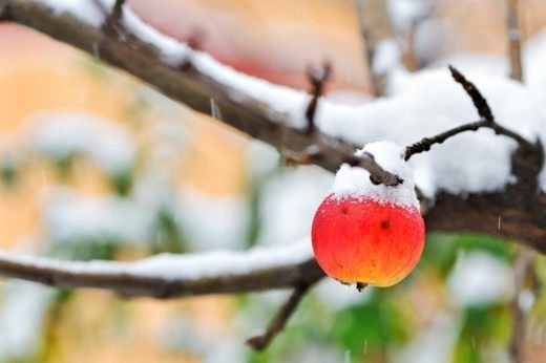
Input: what depth is the bare twig at (468,126) at
1) 42.5cm 2) 72.9cm 3) 24.8cm 4) 14.4cm
Output: 2) 72.9cm
Input: How far away from the viewer does the apple on branch at (370,222) sit?
1) 14.6cm 2) 66.7cm 3) 31.2cm
Output: 2) 66.7cm
Input: Please verify whether the lens is less than 200cm from point (378,236).
1) Yes 2) No
Output: 1) Yes
Input: How far is the bare twig at (468,126) to the apple on branch at (370,222)?
1) 10.0cm 2) 16.4cm 3) 26.8cm
Output: 1) 10.0cm
